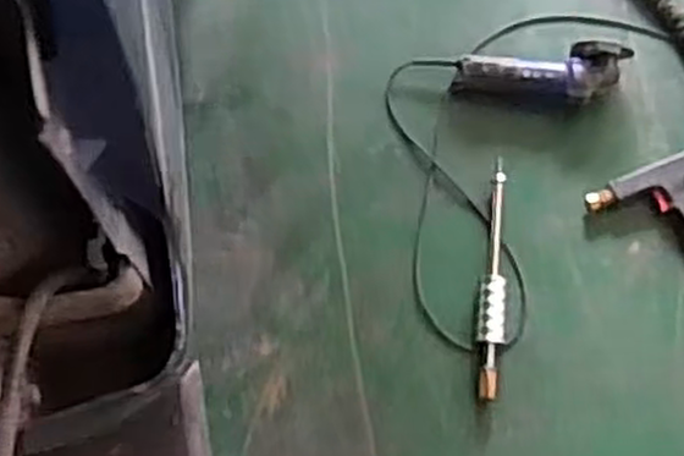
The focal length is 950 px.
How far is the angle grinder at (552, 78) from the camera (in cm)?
156.7
